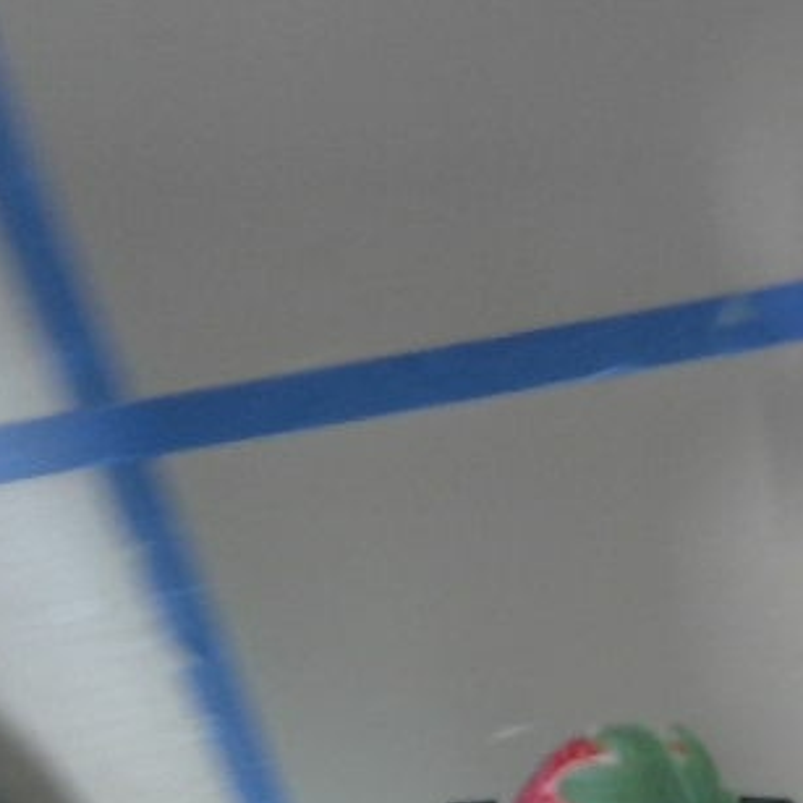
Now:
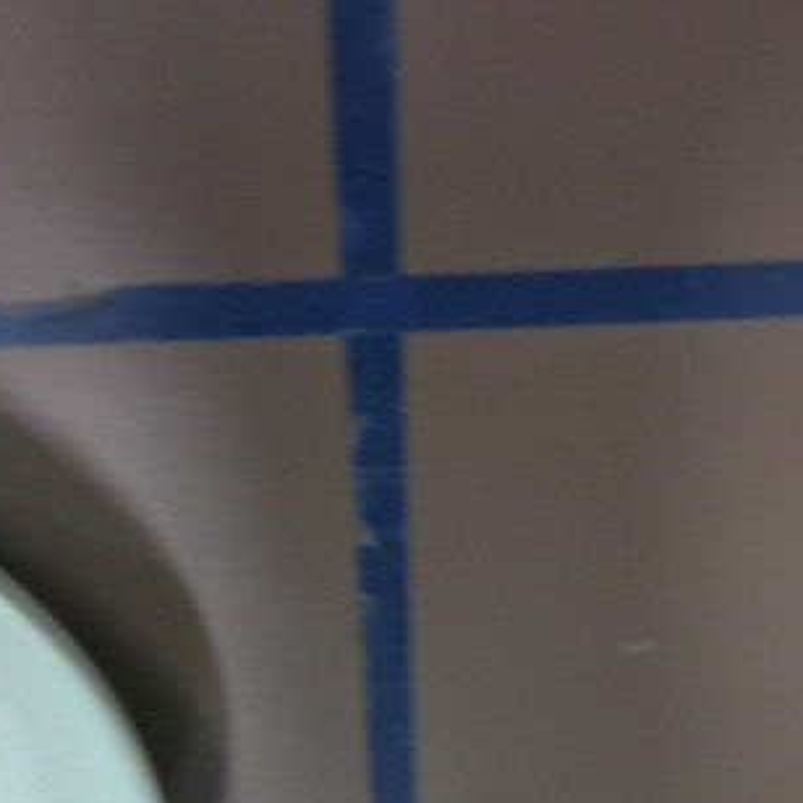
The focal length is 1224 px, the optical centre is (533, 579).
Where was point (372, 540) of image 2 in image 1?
[199, 662]
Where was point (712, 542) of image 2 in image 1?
[547, 620]
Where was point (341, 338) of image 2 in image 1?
[102, 471]
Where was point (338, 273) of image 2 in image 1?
[81, 407]
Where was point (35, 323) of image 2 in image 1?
out of view
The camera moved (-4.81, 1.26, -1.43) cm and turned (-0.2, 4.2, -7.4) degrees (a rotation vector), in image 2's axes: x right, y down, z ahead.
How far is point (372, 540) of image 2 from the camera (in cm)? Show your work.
Same point in image 1: (199, 662)
Lens distortion: small
Corrected for the turn = (199, 662) rotated by (0.2, -4.2, 7.4) degrees = (93, 609)
Disparity in x = 93 - 372 = -279 px
Pixels from centre = 93 - 533 = -440 px
Depth = (focal length * move right - pixels from centre * move ahead) / disparity = (1224 * (-4.81) - (-440) * (-1.43)) / (-279) = (-5887.44 - 629.2) / (-279) = -6516.64 / (-279) = 23.4 cm
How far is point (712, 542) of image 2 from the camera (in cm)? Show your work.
Same point in image 1: (547, 620)
Lens distortion: small
Corrected for the turn = (547, 620) rotated by (0.2, -4.2, 7.4) degrees = (452, 611)
Disparity in x = 452 - 712 = -260 px
Pixels from centre = 452 - 533 = -81 px
Depth = (focal length * move right - pixels from centre * move ahead) / disparity = (1224 * (-4.81) - (-81) * (-1.43)) / (-260) = (-5887.44 - 115.83) / (-260) = -6003.27 / (-260) = 23.1 cm
